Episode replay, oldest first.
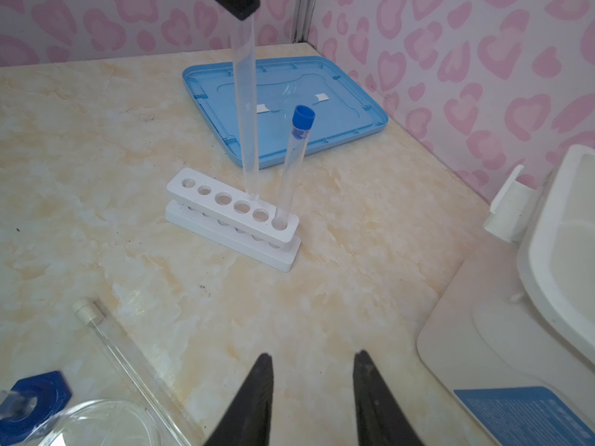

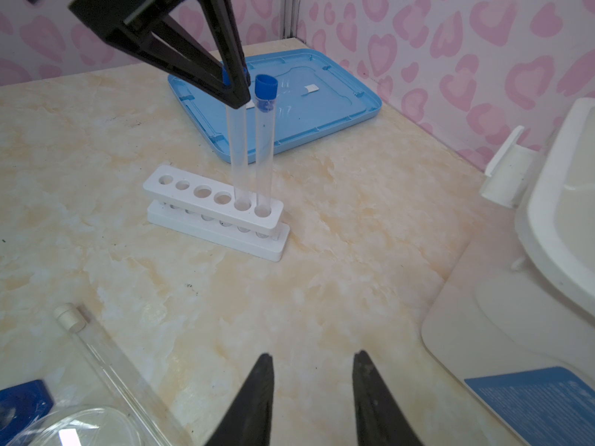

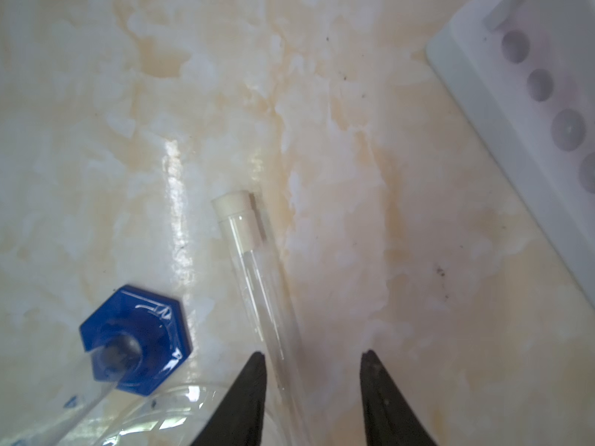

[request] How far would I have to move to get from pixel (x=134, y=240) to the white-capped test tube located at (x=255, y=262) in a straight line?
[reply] 2.0 inches
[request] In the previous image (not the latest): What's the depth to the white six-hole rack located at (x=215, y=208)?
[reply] 10.0 inches
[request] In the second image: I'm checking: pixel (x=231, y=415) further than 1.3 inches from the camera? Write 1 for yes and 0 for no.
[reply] 1
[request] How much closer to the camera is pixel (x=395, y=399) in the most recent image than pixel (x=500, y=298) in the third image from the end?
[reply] 3.6 inches
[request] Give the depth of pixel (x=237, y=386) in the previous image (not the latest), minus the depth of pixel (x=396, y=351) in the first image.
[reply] -2.0 inches
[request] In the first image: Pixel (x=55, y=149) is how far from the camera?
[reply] 12.9 inches
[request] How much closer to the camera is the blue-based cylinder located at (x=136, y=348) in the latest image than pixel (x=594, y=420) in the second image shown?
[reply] 1.5 inches
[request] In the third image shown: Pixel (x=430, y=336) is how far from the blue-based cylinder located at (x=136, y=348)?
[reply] 5.0 inches
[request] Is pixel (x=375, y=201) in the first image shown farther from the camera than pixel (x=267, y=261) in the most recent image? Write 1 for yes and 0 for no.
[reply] 1
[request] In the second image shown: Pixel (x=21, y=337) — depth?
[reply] 8.8 inches
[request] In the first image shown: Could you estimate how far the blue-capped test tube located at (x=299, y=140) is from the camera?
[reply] 7.7 inches
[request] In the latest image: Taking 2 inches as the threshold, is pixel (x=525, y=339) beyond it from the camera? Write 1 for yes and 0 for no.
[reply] 1
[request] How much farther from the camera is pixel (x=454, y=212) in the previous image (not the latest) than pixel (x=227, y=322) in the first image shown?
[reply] 3.9 inches
